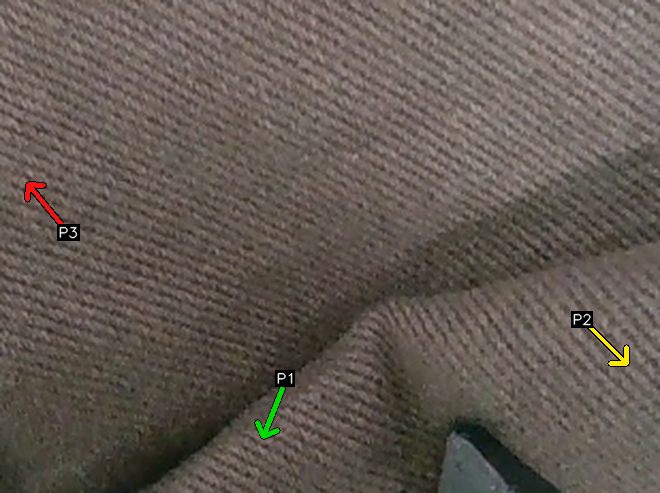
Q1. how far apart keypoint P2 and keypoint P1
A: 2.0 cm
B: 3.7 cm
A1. B

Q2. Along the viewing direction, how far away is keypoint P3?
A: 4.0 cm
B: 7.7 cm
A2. B

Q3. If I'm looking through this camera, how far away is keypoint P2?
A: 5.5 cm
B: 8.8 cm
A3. B

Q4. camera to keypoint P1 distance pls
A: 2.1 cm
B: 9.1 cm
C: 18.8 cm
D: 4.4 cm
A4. B

